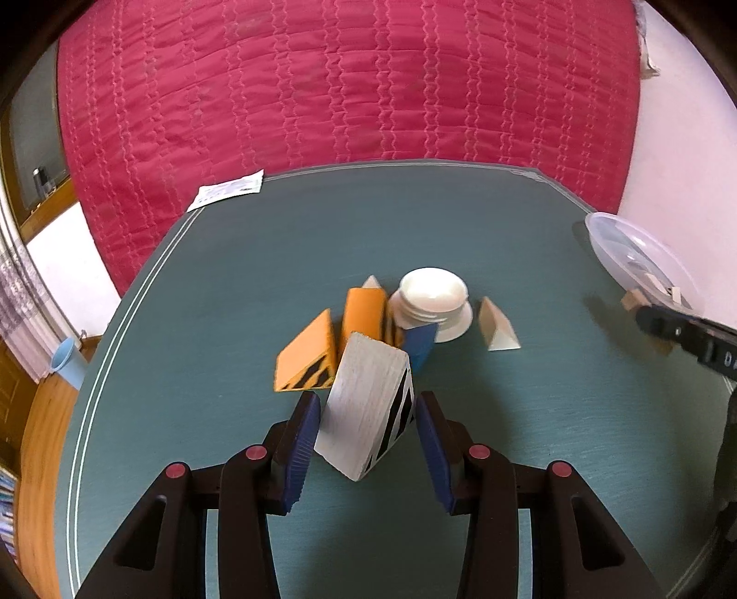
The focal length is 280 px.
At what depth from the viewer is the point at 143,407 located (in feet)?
0.53

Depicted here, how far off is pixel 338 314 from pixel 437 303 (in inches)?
3.04

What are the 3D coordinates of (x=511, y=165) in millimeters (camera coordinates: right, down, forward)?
(354, -397, 568)

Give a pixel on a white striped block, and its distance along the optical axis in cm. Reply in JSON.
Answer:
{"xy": [369, 406], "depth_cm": 10.8}

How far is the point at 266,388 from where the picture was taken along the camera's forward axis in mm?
176

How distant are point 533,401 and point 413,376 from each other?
8.4cm

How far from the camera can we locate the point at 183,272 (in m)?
0.28

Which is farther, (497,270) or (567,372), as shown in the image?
(497,270)

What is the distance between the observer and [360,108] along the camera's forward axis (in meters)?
0.46

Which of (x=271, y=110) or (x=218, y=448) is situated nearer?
(x=218, y=448)

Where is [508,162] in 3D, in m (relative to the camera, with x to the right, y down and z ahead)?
(0.344, -0.403, 0.567)

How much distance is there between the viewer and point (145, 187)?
1.489 ft

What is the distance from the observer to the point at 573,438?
0.14 m

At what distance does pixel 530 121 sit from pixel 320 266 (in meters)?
0.66

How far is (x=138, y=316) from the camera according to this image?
0.23m

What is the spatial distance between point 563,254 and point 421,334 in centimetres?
24.2

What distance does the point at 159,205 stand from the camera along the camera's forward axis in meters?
0.49

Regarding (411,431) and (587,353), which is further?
(587,353)
